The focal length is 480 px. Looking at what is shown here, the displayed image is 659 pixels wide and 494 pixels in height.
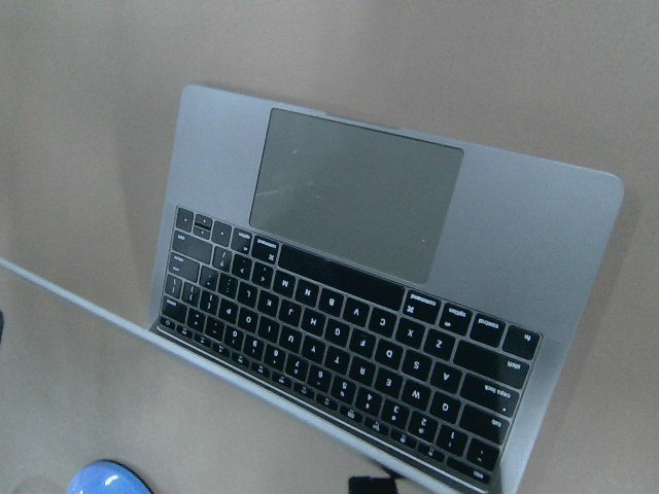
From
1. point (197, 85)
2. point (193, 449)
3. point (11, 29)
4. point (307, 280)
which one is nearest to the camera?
point (307, 280)

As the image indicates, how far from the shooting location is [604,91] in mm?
248

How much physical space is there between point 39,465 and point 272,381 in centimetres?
34.0

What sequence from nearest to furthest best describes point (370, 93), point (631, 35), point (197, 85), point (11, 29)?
1. point (631, 35)
2. point (370, 93)
3. point (197, 85)
4. point (11, 29)

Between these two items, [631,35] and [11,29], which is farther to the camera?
[11,29]

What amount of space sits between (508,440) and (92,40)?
44.6cm

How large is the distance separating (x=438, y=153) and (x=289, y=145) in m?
0.102

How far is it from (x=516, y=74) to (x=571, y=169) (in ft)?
0.203

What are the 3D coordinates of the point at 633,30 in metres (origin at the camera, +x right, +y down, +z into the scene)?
(0.154, -0.109, 0.240)

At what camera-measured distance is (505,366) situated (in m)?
0.276

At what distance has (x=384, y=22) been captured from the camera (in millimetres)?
296

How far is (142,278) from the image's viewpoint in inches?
16.16

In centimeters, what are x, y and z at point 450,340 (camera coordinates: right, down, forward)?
(7.2, 5.7, 28.8)

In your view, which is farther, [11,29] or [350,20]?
[11,29]

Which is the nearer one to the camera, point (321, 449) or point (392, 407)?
point (392, 407)

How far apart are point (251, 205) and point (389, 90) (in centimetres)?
12.5

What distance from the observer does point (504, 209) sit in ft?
0.881

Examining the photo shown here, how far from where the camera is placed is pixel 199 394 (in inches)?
15.54

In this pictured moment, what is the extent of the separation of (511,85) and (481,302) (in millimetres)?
124

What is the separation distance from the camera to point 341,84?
31.3cm

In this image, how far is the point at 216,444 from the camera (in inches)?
15.41

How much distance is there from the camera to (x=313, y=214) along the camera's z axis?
322 mm

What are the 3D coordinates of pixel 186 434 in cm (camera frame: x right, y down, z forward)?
(-12.3, 16.1, 40.5)
